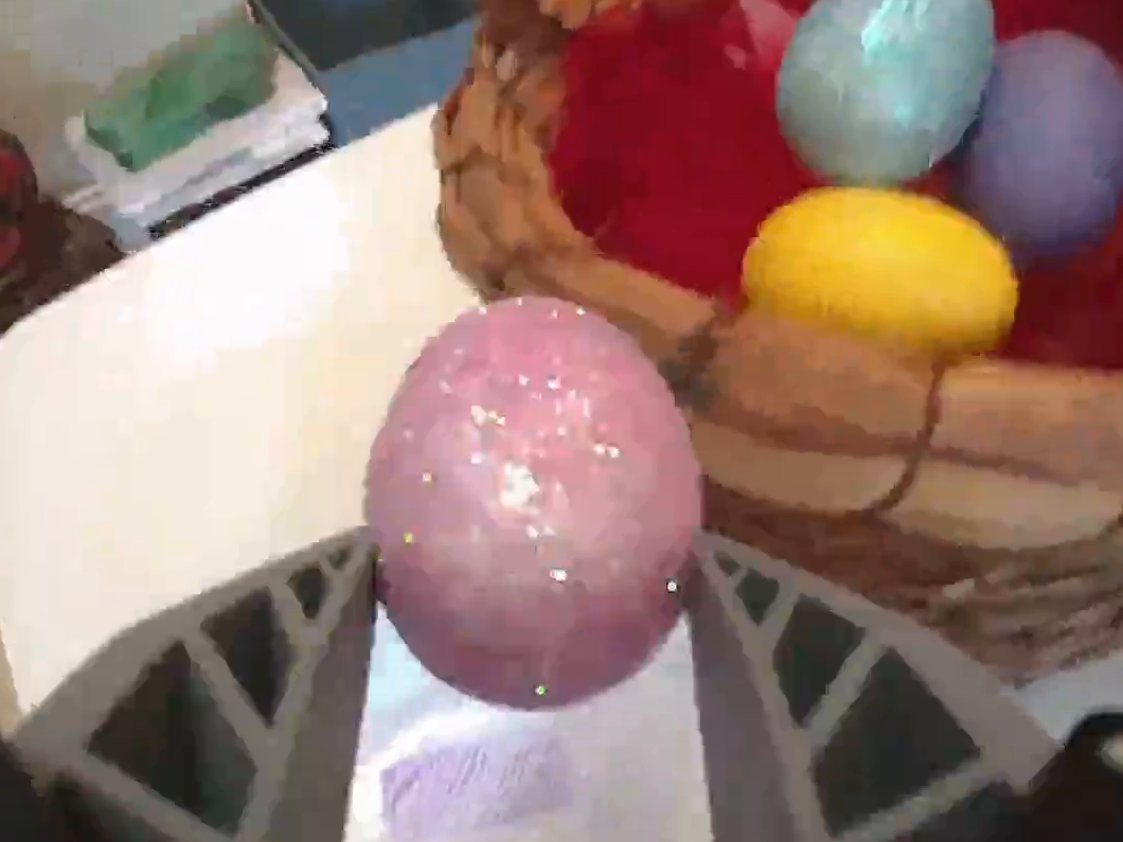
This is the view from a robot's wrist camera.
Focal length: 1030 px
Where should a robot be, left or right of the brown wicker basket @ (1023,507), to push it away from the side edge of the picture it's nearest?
right
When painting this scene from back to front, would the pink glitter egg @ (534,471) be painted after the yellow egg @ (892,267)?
yes
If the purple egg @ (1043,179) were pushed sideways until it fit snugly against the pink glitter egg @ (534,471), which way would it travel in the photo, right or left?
left
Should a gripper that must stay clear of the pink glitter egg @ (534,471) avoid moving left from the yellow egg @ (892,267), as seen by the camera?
yes
